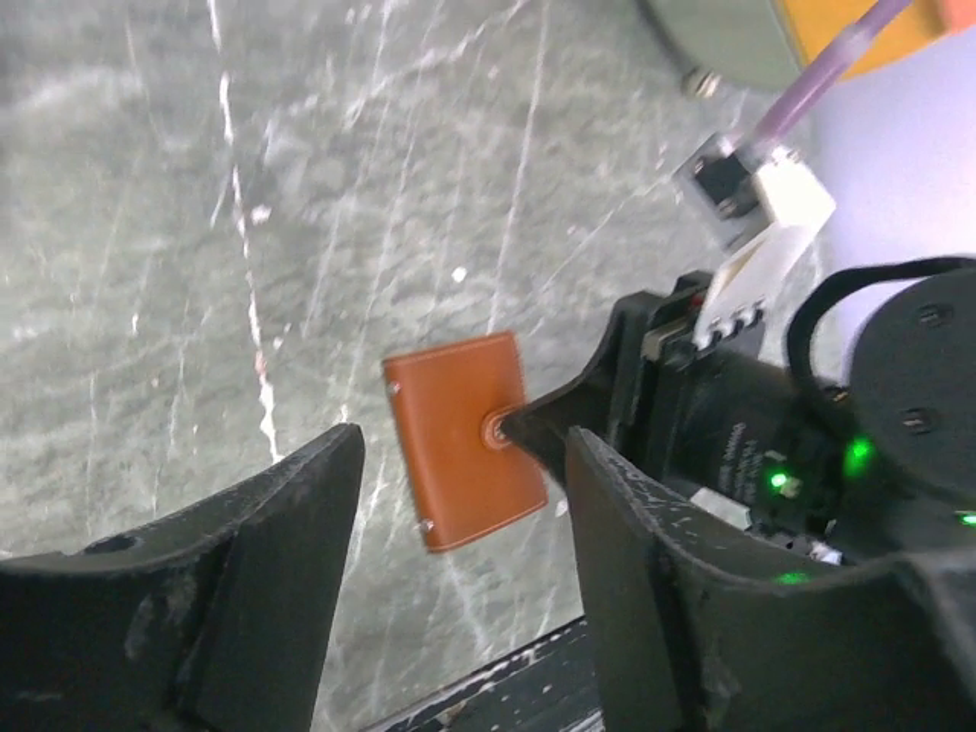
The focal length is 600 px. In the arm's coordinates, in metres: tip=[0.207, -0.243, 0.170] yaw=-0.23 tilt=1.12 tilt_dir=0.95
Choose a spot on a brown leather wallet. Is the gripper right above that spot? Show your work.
Brown leather wallet: pixel (476, 484)
Spot straight below the gripper: (277, 441)
Gap right in the image ≈ 0.101 m
Gap up in the image ≈ -0.023 m
Image right, in the arm's axes = (cos(yaw), sin(yaw)) = (cos(-0.23), sin(-0.23)) = (0.974, -0.228)
Image up, in the arm's axes = (-sin(yaw), cos(yaw)) = (0.228, 0.974)
Move = gap right * image right + gap up * image up = 0.101 * (0.974, -0.228) + (-0.023) * (0.228, 0.974) = (0.093, -0.045) m
Goal = tip + move = (0.207, -0.243) + (0.093, -0.045) = (0.300, -0.288) m
Length of the move = sqrt(0.093^2 + (-0.045)^2) = 0.103 m
Lined up (within 0.02 m)? 0.103 >= 0.02, so no
